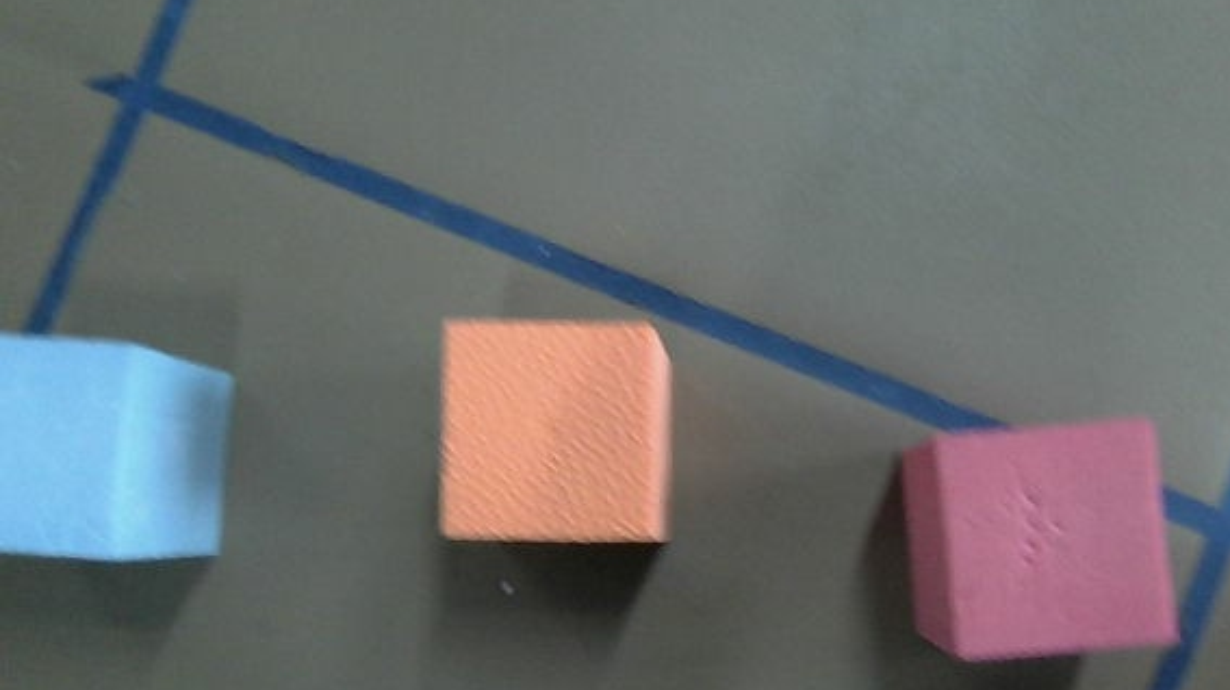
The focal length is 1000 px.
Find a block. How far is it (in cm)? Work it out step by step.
Pixel: (1033, 524)
Opposite edges: (1027, 428), (1049, 653)
Size in pixels = √((1049 − 1027)² + (653 − 428)²) = 226 px
Actual size ≈ 6.2 cm
Depth = focal length × actual size / size in pixels = 1000 × 6.2 / 226 = 27.4 cm
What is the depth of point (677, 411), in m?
0.338
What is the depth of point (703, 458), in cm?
33.7
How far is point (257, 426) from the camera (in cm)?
34.4
